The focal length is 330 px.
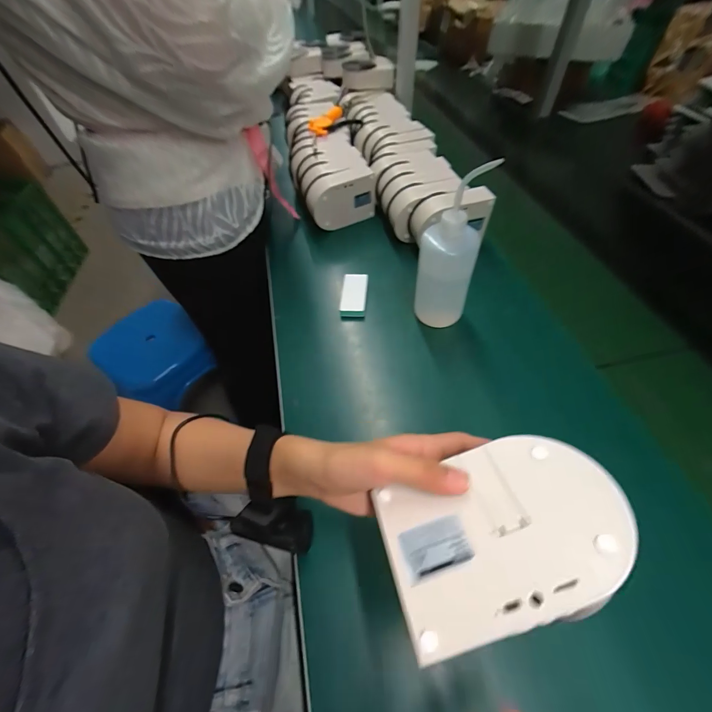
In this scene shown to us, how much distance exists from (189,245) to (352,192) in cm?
31.7

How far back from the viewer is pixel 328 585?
1.253 feet

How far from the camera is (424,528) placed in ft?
0.672

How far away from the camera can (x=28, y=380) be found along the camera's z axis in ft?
0.634

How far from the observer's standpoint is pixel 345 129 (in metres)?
0.781

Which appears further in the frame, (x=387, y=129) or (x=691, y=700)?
(x=387, y=129)

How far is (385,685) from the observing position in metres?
0.319

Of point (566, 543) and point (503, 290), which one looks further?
point (503, 290)

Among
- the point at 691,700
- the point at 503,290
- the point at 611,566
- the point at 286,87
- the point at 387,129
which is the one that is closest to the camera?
the point at 611,566

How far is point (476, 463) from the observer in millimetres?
219

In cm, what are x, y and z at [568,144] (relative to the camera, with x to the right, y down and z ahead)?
(63.5, -62.9, 98.2)

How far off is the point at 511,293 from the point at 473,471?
16.60 inches

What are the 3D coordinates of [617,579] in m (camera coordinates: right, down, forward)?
(0.130, 0.112, 0.160)

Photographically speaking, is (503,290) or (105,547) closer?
(105,547)

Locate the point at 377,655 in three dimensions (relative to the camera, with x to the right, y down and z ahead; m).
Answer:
(0.023, 0.312, 0.338)

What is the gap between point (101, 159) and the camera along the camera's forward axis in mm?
501

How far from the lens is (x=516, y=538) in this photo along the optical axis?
0.608 ft

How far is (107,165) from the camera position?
505 millimetres

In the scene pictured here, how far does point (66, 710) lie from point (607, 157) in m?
1.438

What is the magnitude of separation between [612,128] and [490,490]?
1.215 m

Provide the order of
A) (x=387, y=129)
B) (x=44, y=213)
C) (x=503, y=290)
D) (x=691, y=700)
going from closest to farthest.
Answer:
(x=691, y=700) < (x=503, y=290) < (x=387, y=129) < (x=44, y=213)

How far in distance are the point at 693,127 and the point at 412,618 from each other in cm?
101.8

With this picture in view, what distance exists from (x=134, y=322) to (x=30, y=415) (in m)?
0.879
